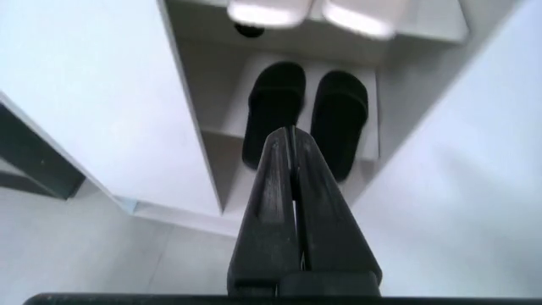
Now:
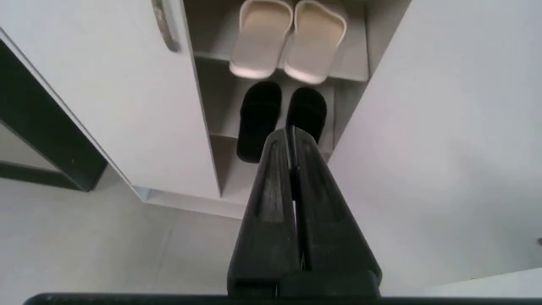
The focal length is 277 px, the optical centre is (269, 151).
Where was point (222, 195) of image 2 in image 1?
[223, 211]
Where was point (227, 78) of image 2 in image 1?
[232, 60]
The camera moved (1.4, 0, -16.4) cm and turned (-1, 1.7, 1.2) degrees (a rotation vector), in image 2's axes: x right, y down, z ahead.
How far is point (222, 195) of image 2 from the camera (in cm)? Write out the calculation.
Same point in image 1: (223, 211)
Lens distortion: small
Without the rotation = (223, 211) rotated by (1, -1.7, -1.2) degrees = (216, 207)
Parallax in y = 207 − 195 = 12 px
Pixels from centre = 207 − 151 = 56 px
Depth = (focal length × move down − pixels from centre × move ahead) ÷ parallax = (277 × 0 − 56 × (-16.4)) ÷ 12 = (0 − (-918.4)) ÷ 12 = 918.4 ÷ 12 = 76.5 cm
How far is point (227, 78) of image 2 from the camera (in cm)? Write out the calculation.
Same point in image 1: (232, 60)
Lens distortion: small
Without the rotation = (232, 60) rotated by (1, -1.7, -1.2) degrees = (221, 55)
Parallax in y = 55 − 78 = -23 px
Pixels from centre = 55 − 151 = -96 px
Depth = (focal length × move down − pixels from centre × move ahead) ÷ parallax = (277 × 0 − (-96) × (-16.4)) ÷ (-23) = (0 − 1574.4) ÷ (-23) = -1574.4 ÷ (-23) = 68.5 cm
